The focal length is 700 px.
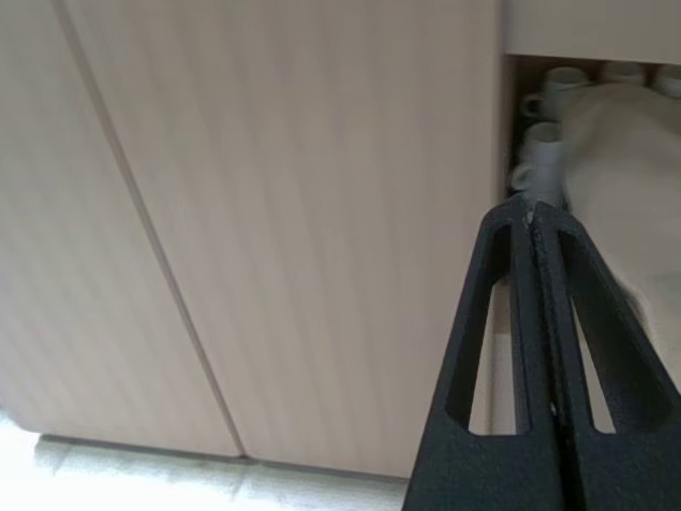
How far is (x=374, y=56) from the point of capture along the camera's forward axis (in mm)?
633

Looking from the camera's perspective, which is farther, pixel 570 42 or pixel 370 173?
pixel 370 173

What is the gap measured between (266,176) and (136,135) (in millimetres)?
139

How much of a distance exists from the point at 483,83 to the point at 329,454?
71.5 centimetres

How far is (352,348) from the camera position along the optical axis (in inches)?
36.70

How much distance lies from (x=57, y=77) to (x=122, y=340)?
16.52 inches

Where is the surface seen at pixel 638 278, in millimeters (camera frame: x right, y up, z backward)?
(364, -28, -805)

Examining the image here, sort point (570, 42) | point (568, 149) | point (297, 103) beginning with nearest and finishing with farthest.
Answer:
1. point (570, 42)
2. point (297, 103)
3. point (568, 149)

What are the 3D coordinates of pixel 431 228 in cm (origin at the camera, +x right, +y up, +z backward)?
(10.1, 3.1, -75.4)

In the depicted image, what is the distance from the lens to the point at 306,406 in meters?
1.057

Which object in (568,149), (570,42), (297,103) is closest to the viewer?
(570,42)

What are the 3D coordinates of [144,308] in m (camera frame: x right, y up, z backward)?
(-0.253, -0.069, -0.986)

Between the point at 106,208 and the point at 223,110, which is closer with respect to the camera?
the point at 223,110

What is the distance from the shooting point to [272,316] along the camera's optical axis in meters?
0.927

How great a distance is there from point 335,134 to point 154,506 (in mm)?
799

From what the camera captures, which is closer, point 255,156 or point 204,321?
point 255,156

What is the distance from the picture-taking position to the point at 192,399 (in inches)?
44.08

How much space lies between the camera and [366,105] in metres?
0.671

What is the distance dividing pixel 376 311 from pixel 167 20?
0.399m

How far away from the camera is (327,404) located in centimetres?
103.9

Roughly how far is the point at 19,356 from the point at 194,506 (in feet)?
1.173

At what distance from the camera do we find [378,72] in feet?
2.111

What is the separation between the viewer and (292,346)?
3.152 ft
